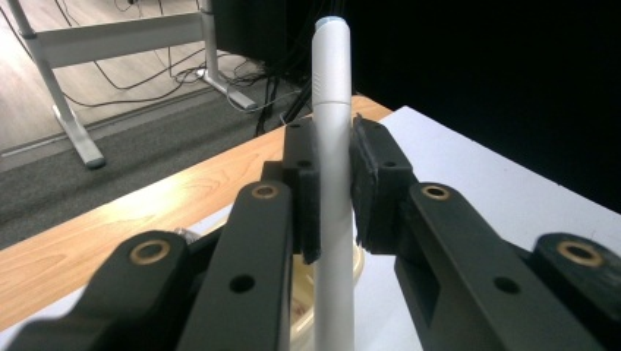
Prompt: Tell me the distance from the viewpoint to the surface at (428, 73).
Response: Its depth is about 120.3 centimetres.

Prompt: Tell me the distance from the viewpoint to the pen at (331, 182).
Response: Its depth is about 10.3 centimetres.

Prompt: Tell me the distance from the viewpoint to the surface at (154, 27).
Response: Its depth is about 143.5 centimetres.

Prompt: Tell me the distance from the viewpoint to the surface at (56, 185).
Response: Its depth is about 115.3 centimetres.

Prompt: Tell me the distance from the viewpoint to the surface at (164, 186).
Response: Its depth is about 37.8 centimetres.

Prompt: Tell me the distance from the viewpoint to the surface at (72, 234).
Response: Its depth is about 31.6 centimetres.

